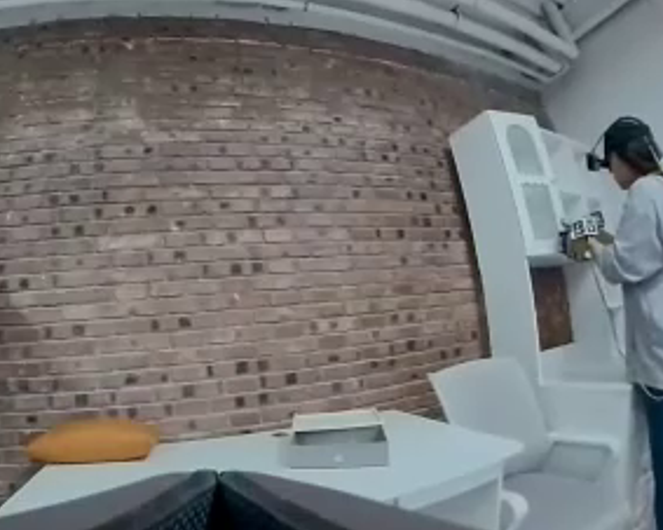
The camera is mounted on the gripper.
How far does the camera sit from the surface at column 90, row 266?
3.3ft
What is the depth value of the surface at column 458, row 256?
5.7ft
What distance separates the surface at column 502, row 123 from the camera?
5.3ft
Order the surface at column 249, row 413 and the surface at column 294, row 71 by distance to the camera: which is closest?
the surface at column 249, row 413
